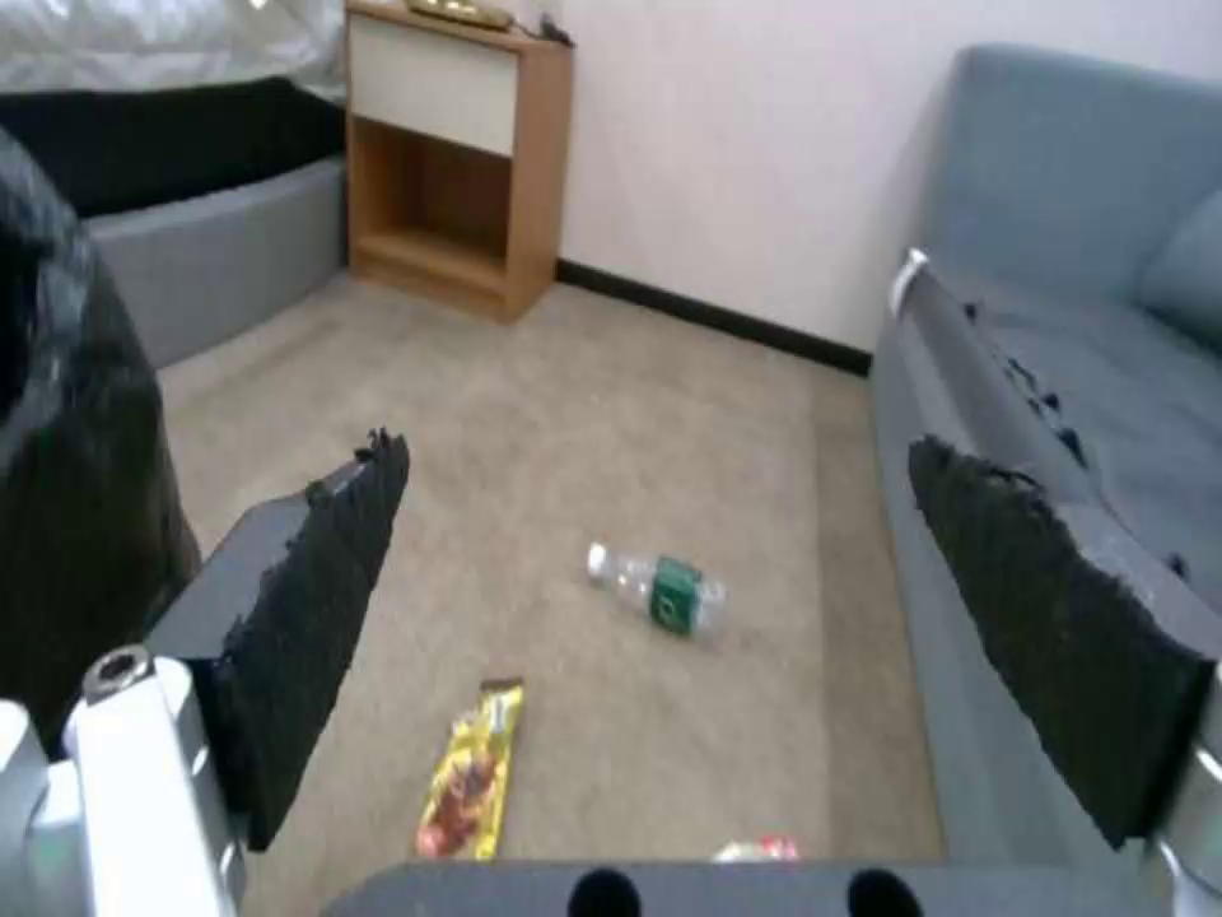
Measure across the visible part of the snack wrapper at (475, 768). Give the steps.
Actual size ~ 6.7 cm
Edge pixels: (440, 763), (508, 774)
Size in pixels = sqrt((508 - 440)**2 + (774 - 763)**2) = 69 px
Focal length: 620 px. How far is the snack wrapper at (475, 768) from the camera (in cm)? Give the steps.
Distance = focal length * actual size / size in pixels = 620 * 6.7 / 69 = 60.2 cm
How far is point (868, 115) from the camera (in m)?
1.368
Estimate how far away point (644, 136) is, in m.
1.511
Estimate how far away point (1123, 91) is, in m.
1.112
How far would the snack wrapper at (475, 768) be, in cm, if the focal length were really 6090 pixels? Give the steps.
Distance = focal length * actual size / size in pixels = 6090 * 6.7 / 69 = 591.3 cm
